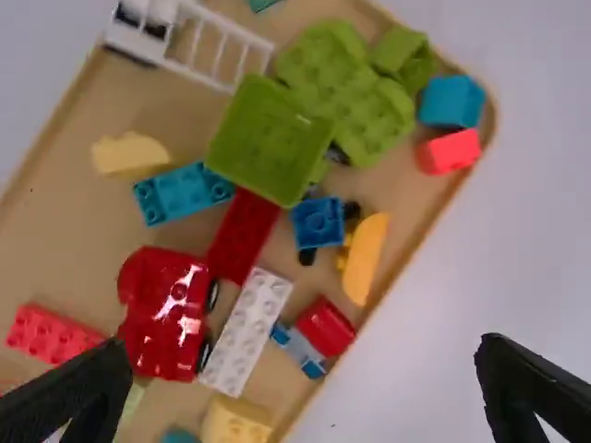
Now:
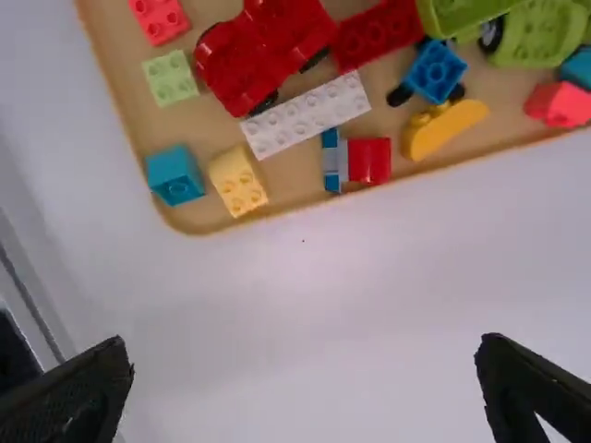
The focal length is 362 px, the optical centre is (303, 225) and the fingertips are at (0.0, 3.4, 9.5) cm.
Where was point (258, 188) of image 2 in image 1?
[254, 426]
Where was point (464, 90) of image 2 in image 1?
[357, 207]
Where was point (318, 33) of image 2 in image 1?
[195, 276]
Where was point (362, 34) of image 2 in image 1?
[233, 244]
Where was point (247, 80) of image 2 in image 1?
[173, 355]
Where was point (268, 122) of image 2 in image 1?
[219, 363]
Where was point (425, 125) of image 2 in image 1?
[344, 270]
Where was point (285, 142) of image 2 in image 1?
[246, 368]
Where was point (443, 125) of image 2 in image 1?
[362, 255]
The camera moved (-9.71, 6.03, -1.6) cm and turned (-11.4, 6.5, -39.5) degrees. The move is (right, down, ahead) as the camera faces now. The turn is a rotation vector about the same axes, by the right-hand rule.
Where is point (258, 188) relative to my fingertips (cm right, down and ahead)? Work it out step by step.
Match in image 1: (254, 426)
Lens distortion: small
With the camera's turn undone = (254, 426) rotated by (11.4, -6.5, 39.5) degrees = (128, 265)
Disparity in x = 128 - 258 = -130 px
Pixels from centre = 128 - 303 = -175 px
Depth = (focal length × move right - pixels from centre × move ahead) / disparity = (362 × (-9.71) - (-175) × (-1.6)) / (-130) = (-3515.02 - 280) / (-130) = -3795.02 / (-130) = 29.2 cm
Right of the camera = (x - centre x) × depth / focal length = (258 - 303) × 29.2 / 362 = -3.6 cm
Down from the camera = (y - centre y) × depth / focal length = (188 - 225) × 29.2 / 362 = -3.0 cm
Offset = (right, down, depth) - fingertips = (-3.6, -3.0, 29.2) - (0.0, 3.4, 9.5) = (-3.6, -6.4, 19.7) cm
Between the fingers? no
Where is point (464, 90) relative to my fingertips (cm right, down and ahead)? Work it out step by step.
Match in image 1: (357, 207)
Lens distortion: small
With the camera's turn undone = (357, 207) rotated by (11.4, -6.5, 39.5) degrees = (342, 165)
Disparity in x = 342 - 464 = -122 px
Pixels from centre = 342 - 303 = 39 px
Depth = (focal length × move right - pixels from centre × move ahead) / disparity = (362 × (-9.71) - 39 × (-1.6)) / (-122) = (-3515.02 - (-62.4)) / (-122) = -3452.62 / (-122) = 28.3 cm
Right of the camera = (x - centre x) × depth / focal length = (464 - 303) × 28.3 / 362 = 12.6 cm
Down from the camera = (y - centre y) × depth / focal length = (90 - 225) × 28.3 / 362 = -10.6 cm
Offset = (right, down, depth) - fingertips = (12.6, -10.6, 28.3) - (0.0, 3.4, 9.5) = (12.6, -14.0, 18.8) cm
Between the fingers? no
